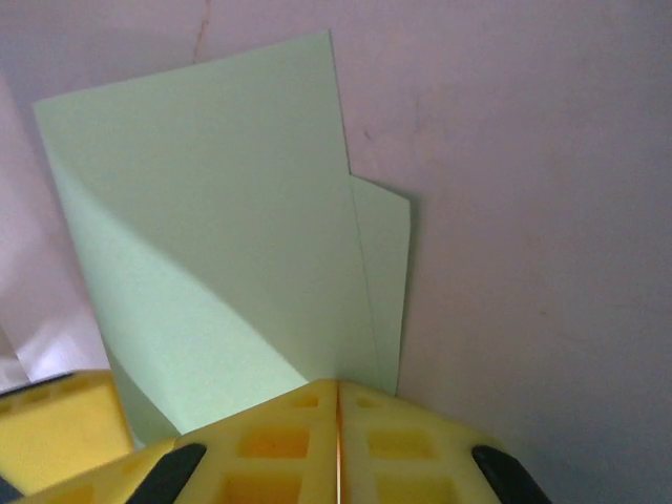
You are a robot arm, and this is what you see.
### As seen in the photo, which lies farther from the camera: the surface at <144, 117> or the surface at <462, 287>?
surface at <144, 117>

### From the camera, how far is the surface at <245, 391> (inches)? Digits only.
4.7

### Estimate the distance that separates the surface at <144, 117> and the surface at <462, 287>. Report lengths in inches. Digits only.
3.3

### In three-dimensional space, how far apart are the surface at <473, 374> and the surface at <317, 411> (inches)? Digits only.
1.1

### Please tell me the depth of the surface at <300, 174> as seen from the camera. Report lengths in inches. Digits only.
2.9

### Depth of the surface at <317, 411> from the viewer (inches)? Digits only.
3.0

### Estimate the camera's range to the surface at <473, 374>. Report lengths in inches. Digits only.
2.6

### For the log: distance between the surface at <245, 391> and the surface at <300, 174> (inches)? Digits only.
2.9

